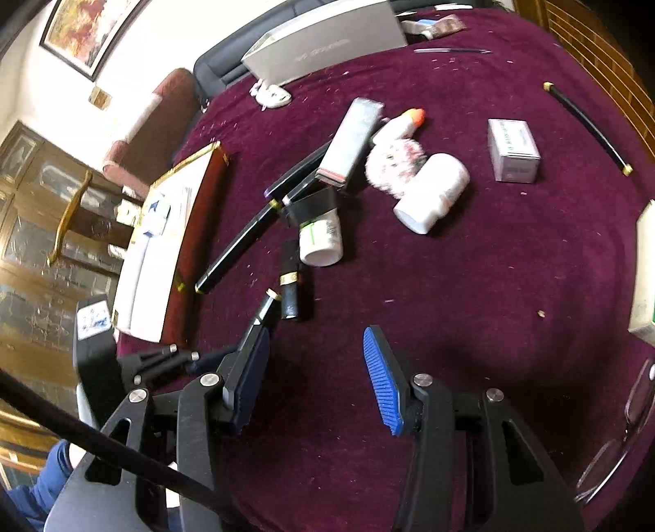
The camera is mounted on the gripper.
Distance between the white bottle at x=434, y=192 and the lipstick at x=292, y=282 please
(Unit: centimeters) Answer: From the white bottle at x=434, y=192 to the lipstick at x=292, y=282 it is 13.5 centimeters.
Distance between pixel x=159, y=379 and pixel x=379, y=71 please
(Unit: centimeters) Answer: From pixel x=159, y=379 to pixel x=379, y=71 it is 47.6 centimeters.
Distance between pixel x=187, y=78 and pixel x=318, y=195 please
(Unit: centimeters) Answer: From pixel x=187, y=78 to pixel x=318, y=195 it is 189.8 centimeters.
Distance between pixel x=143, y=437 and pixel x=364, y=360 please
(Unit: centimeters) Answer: From pixel x=143, y=437 to pixel x=364, y=360 it is 15.8 centimeters.
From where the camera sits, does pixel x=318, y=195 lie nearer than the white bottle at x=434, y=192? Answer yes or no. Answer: no
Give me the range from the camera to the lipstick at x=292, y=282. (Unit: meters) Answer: In camera coordinates, the lipstick at x=292, y=282 has a depth of 0.215 meters.
